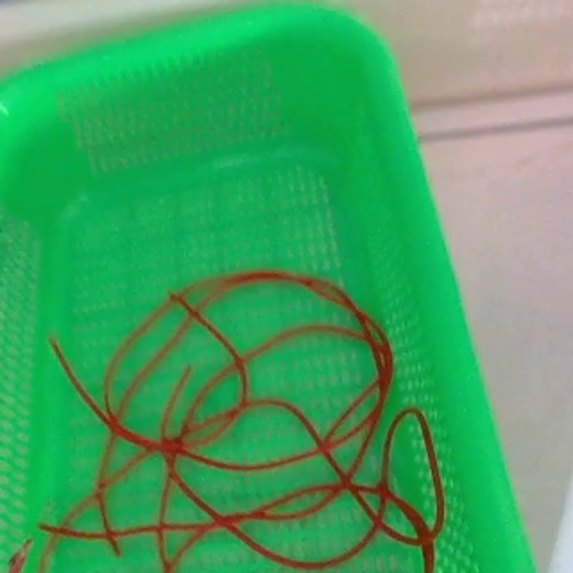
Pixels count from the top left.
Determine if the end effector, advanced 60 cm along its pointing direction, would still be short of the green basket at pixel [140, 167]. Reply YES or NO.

NO.

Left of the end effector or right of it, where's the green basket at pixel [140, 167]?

Left.

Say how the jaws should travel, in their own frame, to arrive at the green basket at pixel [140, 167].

7.8 cm left / 8.7 cm down / 37.0 cm forward.

